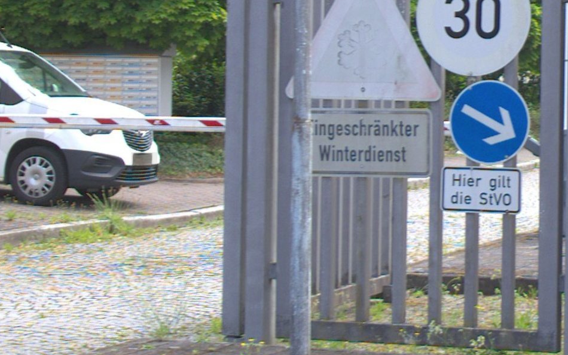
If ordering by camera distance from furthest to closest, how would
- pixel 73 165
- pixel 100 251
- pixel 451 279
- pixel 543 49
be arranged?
pixel 73 165 → pixel 100 251 → pixel 451 279 → pixel 543 49

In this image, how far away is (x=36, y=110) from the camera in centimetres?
2238

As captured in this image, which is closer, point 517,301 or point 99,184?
point 517,301

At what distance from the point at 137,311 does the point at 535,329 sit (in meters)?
3.00

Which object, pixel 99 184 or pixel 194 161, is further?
pixel 194 161

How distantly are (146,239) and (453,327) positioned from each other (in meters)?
8.53

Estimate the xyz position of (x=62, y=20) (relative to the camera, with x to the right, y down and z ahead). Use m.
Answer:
(-2.93, -2.07, 27.26)

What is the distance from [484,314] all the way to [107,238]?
811 centimetres

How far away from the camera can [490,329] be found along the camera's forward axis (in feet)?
39.2

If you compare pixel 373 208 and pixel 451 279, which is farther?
pixel 451 279

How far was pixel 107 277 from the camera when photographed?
617 inches

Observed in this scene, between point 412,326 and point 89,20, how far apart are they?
50.7 ft

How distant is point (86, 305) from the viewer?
44.4 ft

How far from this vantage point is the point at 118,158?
880 inches

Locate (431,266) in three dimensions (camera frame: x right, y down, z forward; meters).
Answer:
(1.16, 0.69, 15.99)

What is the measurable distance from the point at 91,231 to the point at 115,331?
833 centimetres

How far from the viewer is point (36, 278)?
15.8 metres

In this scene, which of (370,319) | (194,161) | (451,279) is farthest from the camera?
(194,161)

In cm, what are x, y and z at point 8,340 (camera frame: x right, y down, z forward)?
(-155, 91, 1166)

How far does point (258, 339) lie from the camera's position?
1082 centimetres

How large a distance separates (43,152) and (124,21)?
4.76 m

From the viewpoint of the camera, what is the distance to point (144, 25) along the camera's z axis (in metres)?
26.8

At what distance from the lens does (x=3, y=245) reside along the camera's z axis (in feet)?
61.3
